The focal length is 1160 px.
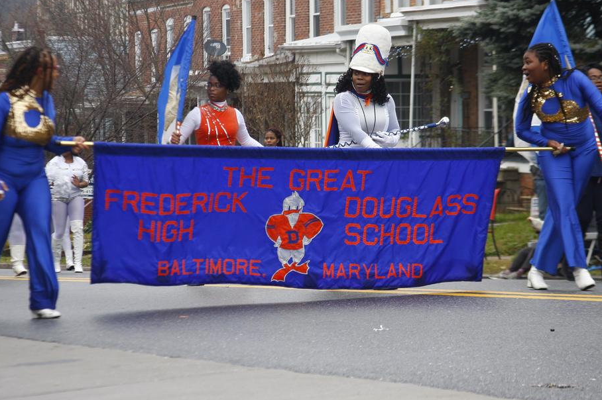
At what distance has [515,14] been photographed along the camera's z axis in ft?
57.5

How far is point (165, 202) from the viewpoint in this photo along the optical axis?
8452mm

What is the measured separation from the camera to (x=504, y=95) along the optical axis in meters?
18.1

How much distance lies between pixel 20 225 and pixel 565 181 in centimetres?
777

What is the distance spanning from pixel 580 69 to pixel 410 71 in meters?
20.5

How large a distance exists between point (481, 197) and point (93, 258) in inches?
118

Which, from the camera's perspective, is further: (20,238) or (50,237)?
(20,238)

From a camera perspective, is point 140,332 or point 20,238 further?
point 20,238

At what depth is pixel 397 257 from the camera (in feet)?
28.9

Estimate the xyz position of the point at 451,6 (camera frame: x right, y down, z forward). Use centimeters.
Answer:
(337, -435, 2603)

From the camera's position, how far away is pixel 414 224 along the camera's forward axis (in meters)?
8.86

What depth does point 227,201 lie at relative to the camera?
8.61 metres

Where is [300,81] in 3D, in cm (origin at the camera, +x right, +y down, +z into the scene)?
(-1, -332, 3235)

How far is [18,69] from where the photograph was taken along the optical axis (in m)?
7.91

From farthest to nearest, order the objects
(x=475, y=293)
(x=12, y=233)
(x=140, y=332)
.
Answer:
1. (x=12, y=233)
2. (x=475, y=293)
3. (x=140, y=332)

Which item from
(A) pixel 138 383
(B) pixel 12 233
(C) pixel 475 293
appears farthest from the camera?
(B) pixel 12 233

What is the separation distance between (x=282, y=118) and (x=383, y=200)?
72.8 feet

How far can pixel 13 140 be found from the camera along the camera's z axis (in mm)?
7841

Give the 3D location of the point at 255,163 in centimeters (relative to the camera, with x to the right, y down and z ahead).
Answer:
(-34, -27, 864)

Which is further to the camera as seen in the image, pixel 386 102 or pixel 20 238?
pixel 20 238

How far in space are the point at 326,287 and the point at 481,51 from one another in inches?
753

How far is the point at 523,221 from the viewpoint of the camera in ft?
64.5

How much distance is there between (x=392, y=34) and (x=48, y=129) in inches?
846
